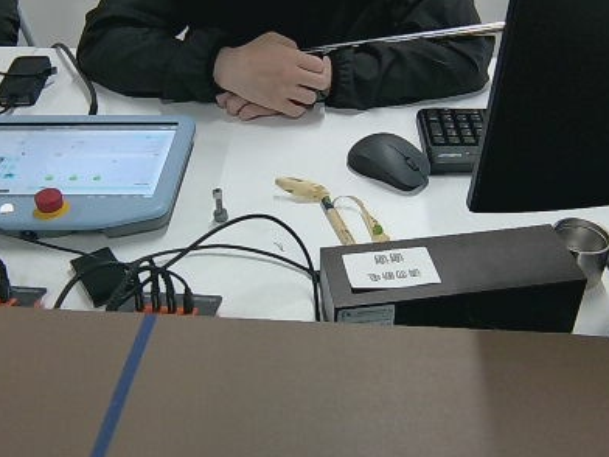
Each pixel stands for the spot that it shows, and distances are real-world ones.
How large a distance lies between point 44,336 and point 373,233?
0.37 m

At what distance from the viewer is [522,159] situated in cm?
56.3

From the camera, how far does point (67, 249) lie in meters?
0.71

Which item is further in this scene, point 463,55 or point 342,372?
point 463,55

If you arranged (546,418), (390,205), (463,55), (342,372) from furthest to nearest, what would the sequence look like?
(463,55) → (390,205) → (342,372) → (546,418)

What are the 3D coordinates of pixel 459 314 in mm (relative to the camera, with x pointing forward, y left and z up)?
(634, -136, -75)

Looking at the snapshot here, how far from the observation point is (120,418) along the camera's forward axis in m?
0.48

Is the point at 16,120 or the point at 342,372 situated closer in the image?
the point at 342,372

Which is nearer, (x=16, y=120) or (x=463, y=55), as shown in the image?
(x=16, y=120)

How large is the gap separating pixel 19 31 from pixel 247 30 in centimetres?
68.5

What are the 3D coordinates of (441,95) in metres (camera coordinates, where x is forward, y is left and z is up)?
(1.016, -0.196, 0.190)

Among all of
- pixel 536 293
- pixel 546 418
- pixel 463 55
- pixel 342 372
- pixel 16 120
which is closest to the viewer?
pixel 546 418

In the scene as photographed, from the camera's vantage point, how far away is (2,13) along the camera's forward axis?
1333 mm

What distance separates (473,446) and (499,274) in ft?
0.69

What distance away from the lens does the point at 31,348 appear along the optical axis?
0.53 m

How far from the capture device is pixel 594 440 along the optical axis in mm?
463

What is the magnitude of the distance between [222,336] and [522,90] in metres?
0.28

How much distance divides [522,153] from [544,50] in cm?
9.1

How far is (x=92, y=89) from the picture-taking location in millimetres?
1031

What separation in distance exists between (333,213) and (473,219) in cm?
15.8

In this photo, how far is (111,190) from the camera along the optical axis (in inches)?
31.92

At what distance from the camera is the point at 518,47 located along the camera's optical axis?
1.620ft

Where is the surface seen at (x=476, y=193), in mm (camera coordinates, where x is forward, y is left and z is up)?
(587, -141, 29)
